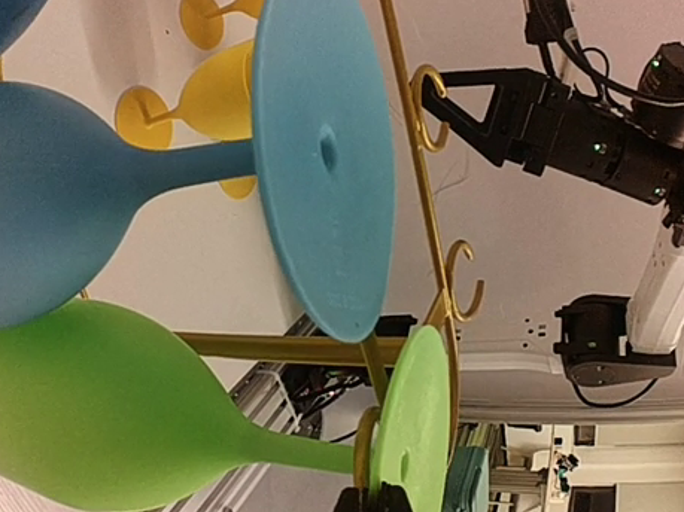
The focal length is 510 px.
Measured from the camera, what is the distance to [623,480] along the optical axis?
4806mm

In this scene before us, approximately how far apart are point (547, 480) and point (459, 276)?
10.245ft

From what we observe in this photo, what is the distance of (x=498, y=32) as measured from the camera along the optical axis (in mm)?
609

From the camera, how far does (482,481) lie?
36.22 inches

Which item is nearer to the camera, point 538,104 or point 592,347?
point 538,104

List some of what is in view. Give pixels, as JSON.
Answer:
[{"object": "wine glass rack", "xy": [286, 343]}]

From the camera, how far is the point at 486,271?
778 millimetres

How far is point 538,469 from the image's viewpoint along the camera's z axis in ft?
11.35

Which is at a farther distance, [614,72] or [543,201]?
[543,201]

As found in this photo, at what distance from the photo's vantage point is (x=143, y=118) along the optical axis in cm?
46.5

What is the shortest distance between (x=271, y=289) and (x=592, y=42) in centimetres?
53.3

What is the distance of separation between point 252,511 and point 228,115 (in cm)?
46.0

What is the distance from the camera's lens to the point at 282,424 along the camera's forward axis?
63.0 centimetres

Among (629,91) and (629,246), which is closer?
(629,91)

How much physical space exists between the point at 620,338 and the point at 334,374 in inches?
15.18

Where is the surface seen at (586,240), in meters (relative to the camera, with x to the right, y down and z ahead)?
(0.359, -0.022, 0.687)

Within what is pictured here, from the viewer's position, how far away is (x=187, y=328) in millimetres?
515

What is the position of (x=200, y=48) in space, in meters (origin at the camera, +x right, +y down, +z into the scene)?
(-0.167, -0.239, 0.540)
